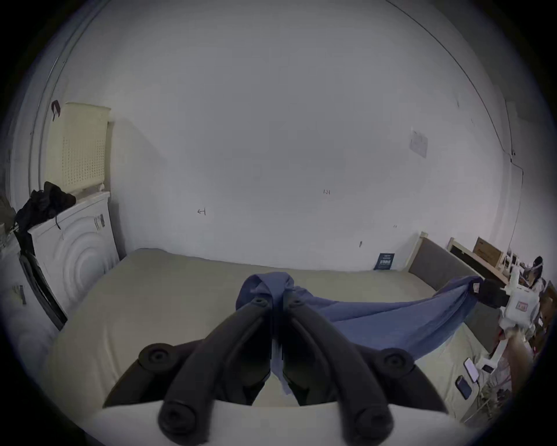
camera to the surface at [304, 130] distance pls
I need it in cm. Leave out the unit. -> 71.8
Quick one: depth of the surface at [329, 118], in cm? Leave out the unit. -> 70.1
Quick one: depth of the surface at [154, 139], in cm? Leave out the unit. -> 63.1
What's the distance from my viewpoint to the surface at [290, 163], in cm? Leave out the unit. -> 77.1
How far from the camera would you say the surface at [179, 187] is, in cm? Leave out the unit. -> 74.7
